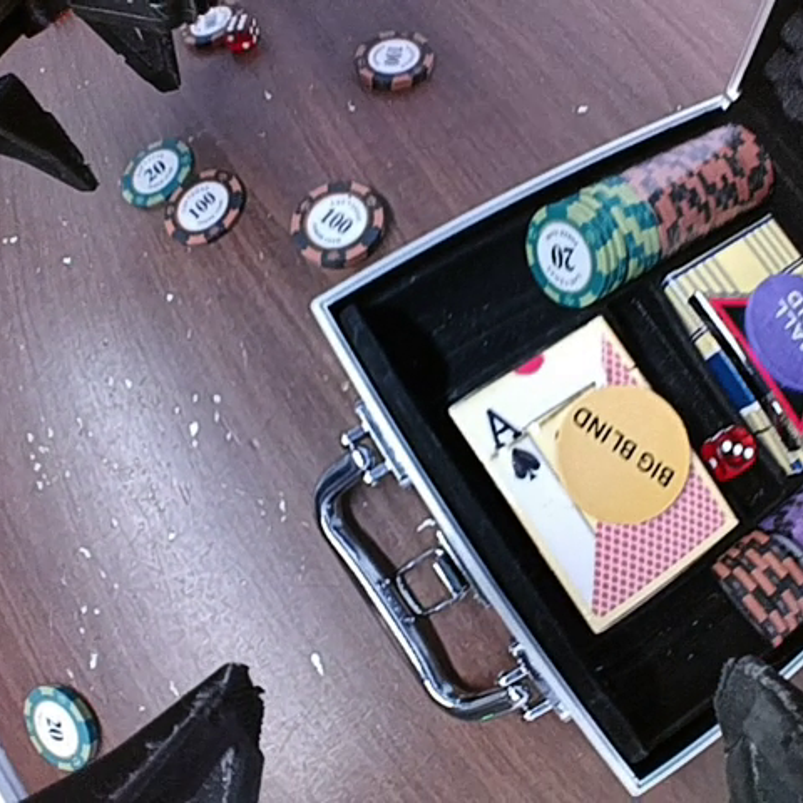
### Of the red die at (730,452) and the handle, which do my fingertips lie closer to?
Out of the red die at (730,452) and the handle, the TCP is closer to the handle.

